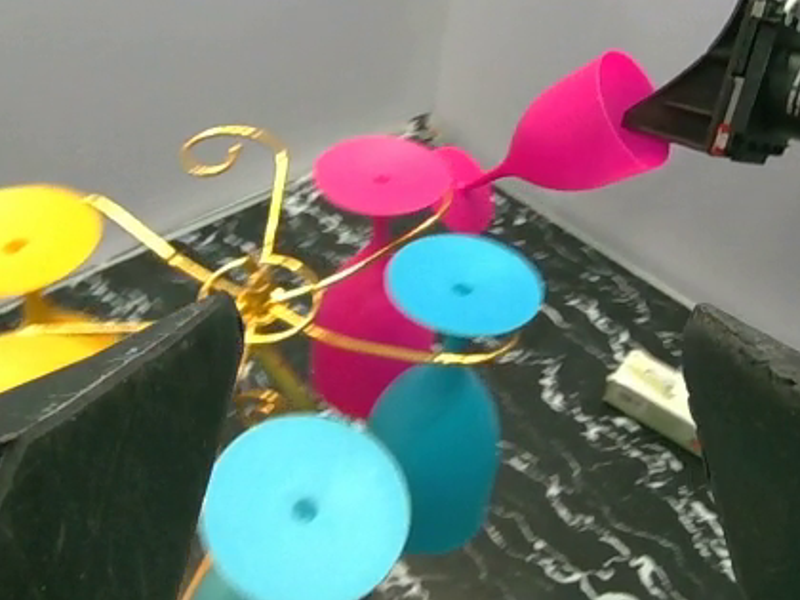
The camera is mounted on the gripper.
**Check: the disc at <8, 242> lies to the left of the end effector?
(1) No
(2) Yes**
2

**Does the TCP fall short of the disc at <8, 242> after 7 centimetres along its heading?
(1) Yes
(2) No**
1

